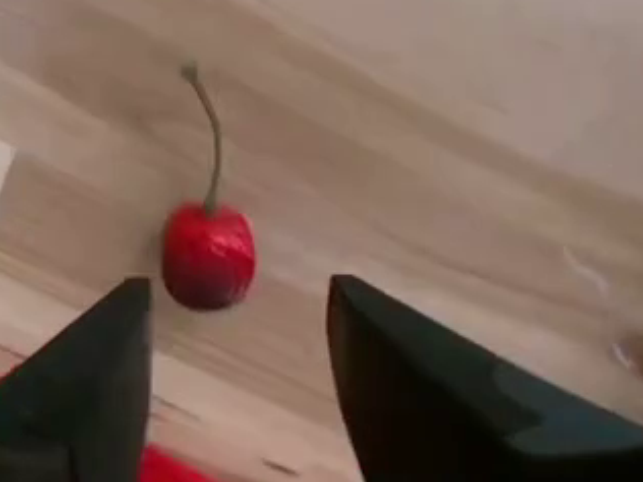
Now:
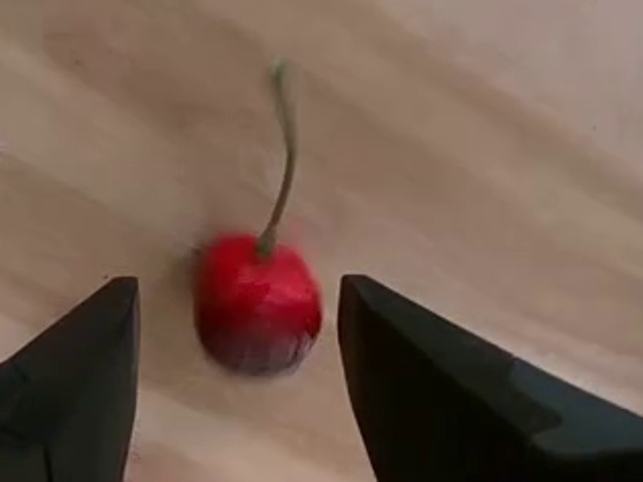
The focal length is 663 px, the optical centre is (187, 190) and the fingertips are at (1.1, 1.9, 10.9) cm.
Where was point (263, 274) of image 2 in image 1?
[210, 228]
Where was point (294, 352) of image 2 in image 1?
[236, 290]
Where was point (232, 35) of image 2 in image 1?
[172, 52]
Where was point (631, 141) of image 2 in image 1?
[486, 113]
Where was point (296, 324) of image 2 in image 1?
[238, 268]
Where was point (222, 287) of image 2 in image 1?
[180, 243]
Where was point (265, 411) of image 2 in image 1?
[227, 349]
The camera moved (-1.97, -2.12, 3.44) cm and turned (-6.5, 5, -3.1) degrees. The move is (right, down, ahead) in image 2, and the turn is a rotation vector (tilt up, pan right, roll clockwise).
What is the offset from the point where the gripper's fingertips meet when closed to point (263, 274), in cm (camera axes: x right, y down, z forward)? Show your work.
In image 1: (210, 228)
Lens distortion: small
Corrected for the turn = (210, 228) rotated by (6.5, -5, 3.1) degrees = (152, 152)
Shift in y = 152 - 274 = -122 px
Pixels from centre = 152 - 190 = -38 px
Depth = (focal length * move down - pixels from centre * move ahead) / shift = (663 * (-2.12) - (-38) * 3.44) / (-122) = (-1405.56 - (-130.72)) / (-122) = -1274.84 / (-122) = 10.4 cm
Right of the camera = (x - centre x) * depth / focal length = (263 - 187) * 10.4 / 663 = 1.2 cm
Down from the camera = (y - centre y) * depth / focal length = (274 - 190) * 10.4 / 663 = 1.3 cm
Offset = (right, down, depth) - fingertips = (1.2, 1.3, 10.4) - (1.1, 1.9, 10.9) = (0.1, -0.6, -0.5) cm
Would the fingertips close on that exact spot? yes
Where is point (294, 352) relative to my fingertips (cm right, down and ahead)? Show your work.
In image 1: (236, 290)
Lens distortion: small
Corrected for the turn = (236, 290) rotated by (6.5, -5, 3.1) degrees = (174, 215)
Shift in y = 215 - 352 = -137 px
Pixels from centre = 215 - 190 = 25 px
Depth = (focal length * move down - pixels from centre * move ahead) / shift = (663 * (-2.12) - 25 * 3.44) / (-137) = (-1405.56 - 86) / (-137) = -1491.56 / (-137) = 10.9 cm
Right of the camera = (x - centre x) * depth / focal length = (294 - 187) * 10.9 / 663 = 1.8 cm
Down from the camera = (y - centre y) * depth / focal length = (352 - 190) * 10.9 / 663 = 2.7 cm
Offset = (right, down, depth) - fingertips = (1.8, 2.7, 10.9) - (1.1, 1.9, 10.9) = (0.7, 0.8, 0.0) cm
Would the fingertips close on that exact spot? yes
